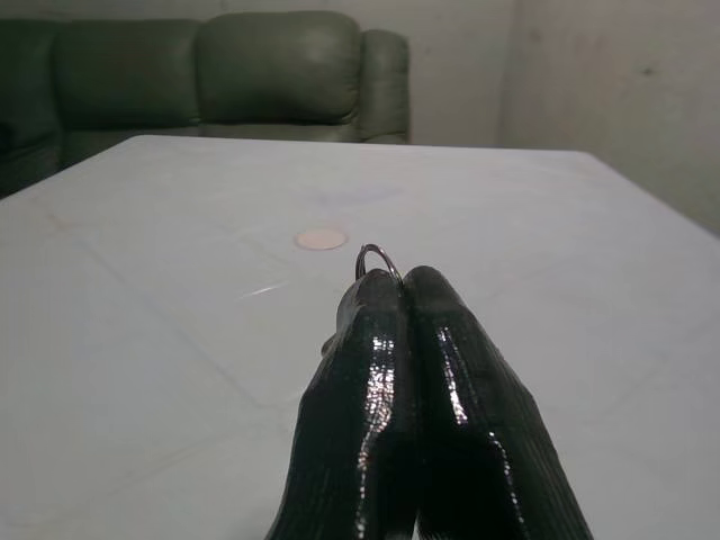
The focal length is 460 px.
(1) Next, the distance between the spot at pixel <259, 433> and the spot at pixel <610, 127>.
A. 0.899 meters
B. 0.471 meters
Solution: A. 0.899 meters
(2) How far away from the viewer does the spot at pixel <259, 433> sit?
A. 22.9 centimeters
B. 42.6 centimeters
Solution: A. 22.9 centimeters
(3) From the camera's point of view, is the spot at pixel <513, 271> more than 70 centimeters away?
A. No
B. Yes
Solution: A. No
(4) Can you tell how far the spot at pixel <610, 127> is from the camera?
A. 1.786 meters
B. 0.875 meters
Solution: B. 0.875 meters
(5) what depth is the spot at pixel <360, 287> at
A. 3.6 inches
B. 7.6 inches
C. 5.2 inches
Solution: A. 3.6 inches
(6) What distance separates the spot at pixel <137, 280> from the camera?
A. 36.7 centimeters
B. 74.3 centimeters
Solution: A. 36.7 centimeters
